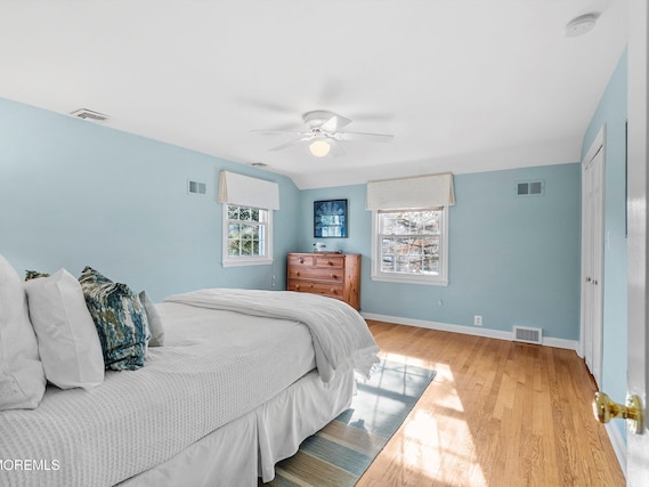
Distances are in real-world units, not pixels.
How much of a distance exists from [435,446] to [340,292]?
121 inches

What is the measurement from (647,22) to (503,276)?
14.2 ft

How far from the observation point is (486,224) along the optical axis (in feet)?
15.0

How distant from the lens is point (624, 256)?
1.97m

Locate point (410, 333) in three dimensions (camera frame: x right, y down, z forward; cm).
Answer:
(115, 122, 461)

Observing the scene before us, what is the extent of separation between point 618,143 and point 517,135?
1.57 m

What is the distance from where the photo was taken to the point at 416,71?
7.48 ft

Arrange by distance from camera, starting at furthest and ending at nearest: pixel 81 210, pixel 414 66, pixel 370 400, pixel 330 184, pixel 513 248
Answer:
pixel 330 184 → pixel 513 248 → pixel 81 210 → pixel 370 400 → pixel 414 66

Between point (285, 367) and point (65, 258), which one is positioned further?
point (65, 258)

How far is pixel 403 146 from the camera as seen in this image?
13.2ft

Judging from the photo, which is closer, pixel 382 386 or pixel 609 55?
pixel 609 55

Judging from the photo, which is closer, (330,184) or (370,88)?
(370,88)

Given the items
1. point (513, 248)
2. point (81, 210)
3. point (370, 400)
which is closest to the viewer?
point (370, 400)

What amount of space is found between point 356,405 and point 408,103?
7.95ft

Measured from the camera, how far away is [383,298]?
5.31m

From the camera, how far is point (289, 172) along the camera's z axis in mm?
5512

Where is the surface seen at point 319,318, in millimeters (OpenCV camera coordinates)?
(-33, 486, 2178)

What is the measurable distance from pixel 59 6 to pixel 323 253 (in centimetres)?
414

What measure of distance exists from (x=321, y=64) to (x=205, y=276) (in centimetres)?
306

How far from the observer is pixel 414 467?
1892mm

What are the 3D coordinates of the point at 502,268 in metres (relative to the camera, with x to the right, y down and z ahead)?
(2.30, 0.33, 4.47)

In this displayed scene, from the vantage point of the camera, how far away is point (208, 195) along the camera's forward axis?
14.3 feet

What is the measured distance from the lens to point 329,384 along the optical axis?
7.32 feet
